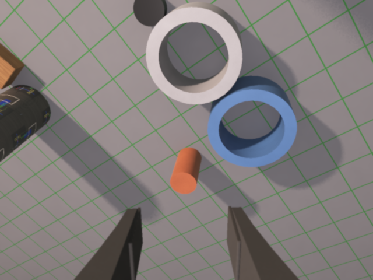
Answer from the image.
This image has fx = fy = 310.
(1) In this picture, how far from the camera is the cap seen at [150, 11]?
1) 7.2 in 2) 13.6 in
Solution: 2
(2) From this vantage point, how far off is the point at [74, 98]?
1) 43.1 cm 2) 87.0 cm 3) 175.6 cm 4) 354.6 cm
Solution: 1
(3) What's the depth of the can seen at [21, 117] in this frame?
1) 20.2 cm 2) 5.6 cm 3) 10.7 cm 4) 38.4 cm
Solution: 4
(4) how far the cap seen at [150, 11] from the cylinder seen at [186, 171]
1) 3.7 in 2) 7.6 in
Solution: 2
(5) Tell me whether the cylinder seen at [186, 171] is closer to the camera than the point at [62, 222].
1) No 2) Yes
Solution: 2
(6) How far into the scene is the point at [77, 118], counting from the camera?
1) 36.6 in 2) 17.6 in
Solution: 2
